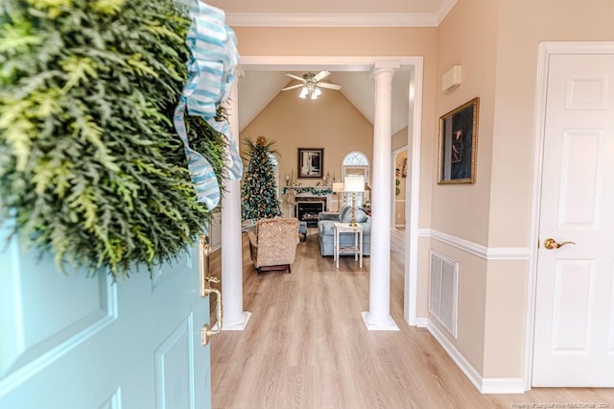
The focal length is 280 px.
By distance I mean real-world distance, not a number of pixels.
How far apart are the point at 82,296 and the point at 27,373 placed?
5.4 inches

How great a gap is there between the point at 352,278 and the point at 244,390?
8.32 feet

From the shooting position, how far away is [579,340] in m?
1.84

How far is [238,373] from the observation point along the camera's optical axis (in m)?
2.01

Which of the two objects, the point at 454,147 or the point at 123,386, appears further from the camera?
the point at 454,147

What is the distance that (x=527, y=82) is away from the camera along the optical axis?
5.79 ft

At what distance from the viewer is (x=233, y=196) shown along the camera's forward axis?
2.70m

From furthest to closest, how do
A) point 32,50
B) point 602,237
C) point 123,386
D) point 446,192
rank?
1. point 446,192
2. point 602,237
3. point 123,386
4. point 32,50

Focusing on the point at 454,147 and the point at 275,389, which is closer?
the point at 275,389

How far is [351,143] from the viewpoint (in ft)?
29.8

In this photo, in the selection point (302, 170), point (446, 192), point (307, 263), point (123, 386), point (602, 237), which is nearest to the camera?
point (123, 386)

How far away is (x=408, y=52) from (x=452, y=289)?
2169 mm

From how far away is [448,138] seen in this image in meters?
2.35

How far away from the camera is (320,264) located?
194 inches

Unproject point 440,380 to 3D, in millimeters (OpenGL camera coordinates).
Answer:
(950, -1249, -1959)

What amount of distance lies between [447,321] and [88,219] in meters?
2.61

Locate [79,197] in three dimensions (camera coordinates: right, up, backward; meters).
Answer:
(-0.32, 0.01, -0.39)

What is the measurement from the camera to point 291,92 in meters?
8.82

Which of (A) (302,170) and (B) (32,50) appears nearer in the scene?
(B) (32,50)

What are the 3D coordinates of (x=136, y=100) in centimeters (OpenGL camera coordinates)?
(-27, 17, -44)

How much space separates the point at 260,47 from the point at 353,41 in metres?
0.88

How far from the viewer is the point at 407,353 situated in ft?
7.42

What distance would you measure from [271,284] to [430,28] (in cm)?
347
